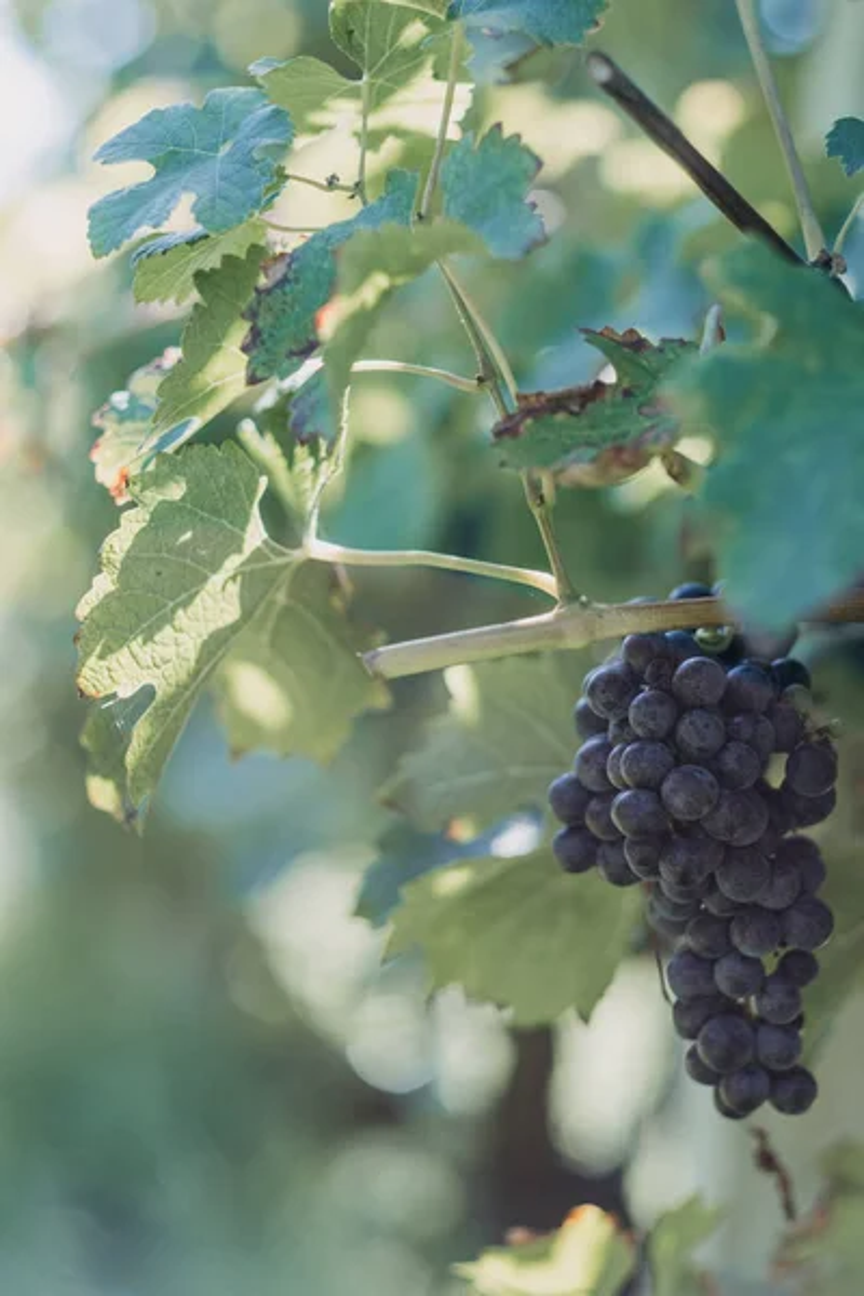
approx. length of the bunch of black grapes	16.4 cm.
Euclidean distance the green leaf at pixel column 212, row 614 to the thin twig at pixel column 683, row 154	21.0 cm.
the thin twig at pixel column 683, row 154_width	0.7 cm.
